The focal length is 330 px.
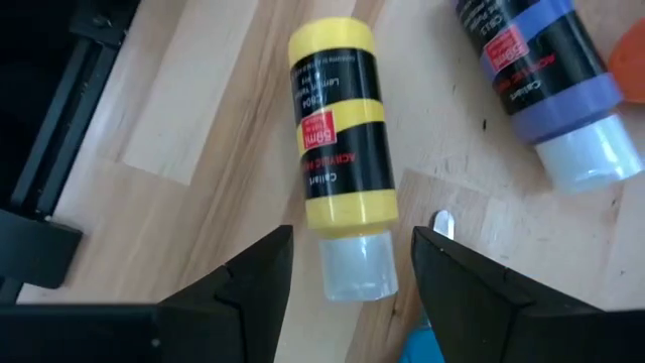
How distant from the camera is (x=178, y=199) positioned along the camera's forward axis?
0.142 m

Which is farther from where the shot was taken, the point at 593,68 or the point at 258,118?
the point at 258,118

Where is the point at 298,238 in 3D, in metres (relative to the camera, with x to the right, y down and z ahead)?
(-0.010, 0.023, 0.139)

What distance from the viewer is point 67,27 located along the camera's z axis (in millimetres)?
151

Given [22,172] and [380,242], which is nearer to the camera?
[380,242]

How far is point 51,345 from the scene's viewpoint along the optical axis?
0.119 ft

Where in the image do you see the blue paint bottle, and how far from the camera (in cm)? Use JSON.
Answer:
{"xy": [545, 75], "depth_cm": 11.3}

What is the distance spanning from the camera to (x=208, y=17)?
151mm

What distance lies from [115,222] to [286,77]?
9.9cm

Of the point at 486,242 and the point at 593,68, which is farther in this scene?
the point at 486,242

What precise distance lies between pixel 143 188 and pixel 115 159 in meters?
0.019

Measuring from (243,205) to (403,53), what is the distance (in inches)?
3.83

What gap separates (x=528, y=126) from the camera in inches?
4.82

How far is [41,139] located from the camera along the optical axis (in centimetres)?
14.6

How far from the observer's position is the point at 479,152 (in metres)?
0.140

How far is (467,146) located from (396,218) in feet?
0.168

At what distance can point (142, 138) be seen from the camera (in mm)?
146

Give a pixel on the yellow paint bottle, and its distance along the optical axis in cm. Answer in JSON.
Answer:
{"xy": [338, 141], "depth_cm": 11.1}

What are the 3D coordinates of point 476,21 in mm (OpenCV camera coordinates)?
(60, -63, 126)
